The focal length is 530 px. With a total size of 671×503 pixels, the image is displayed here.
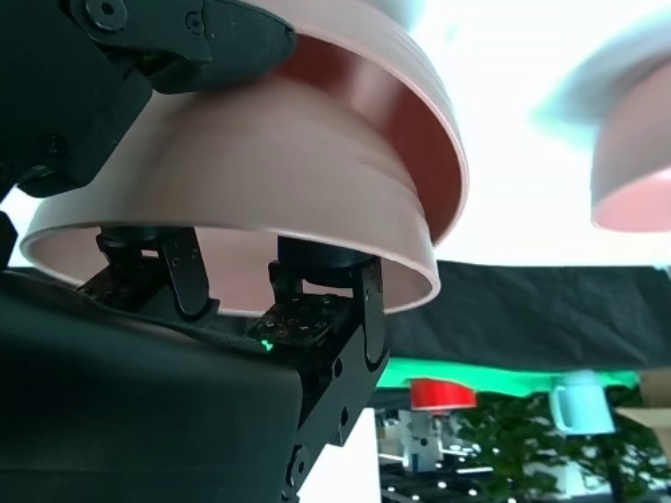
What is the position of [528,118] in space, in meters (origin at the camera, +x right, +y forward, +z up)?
(0.100, 0.273, 0.069)

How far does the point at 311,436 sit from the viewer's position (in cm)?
11.1

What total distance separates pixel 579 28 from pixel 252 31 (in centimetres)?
15.5

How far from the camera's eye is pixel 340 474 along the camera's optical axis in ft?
5.882

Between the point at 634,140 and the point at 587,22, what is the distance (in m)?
0.050

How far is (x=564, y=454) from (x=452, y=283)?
3146 mm

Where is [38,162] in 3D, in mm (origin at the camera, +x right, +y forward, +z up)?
(-41, 70, 12)

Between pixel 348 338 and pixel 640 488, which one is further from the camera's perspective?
pixel 640 488

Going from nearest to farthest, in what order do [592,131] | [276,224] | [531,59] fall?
[276,224] → [531,59] → [592,131]

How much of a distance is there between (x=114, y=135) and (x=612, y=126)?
0.219m

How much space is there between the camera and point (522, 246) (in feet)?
1.620

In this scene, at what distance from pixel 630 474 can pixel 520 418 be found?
71.7 cm

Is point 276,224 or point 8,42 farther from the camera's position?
point 276,224

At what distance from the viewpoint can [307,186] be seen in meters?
0.112

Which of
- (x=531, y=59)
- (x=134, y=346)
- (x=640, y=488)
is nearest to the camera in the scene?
(x=134, y=346)

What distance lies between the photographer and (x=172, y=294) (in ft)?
0.408

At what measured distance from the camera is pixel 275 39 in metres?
0.112

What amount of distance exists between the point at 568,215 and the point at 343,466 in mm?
1574

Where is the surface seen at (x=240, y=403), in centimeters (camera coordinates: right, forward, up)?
(-1.4, 7.9, -2.3)

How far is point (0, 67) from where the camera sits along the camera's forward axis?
6.5 centimetres

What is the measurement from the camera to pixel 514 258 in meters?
0.547

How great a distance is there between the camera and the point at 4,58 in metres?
0.065

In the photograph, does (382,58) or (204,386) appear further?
(382,58)
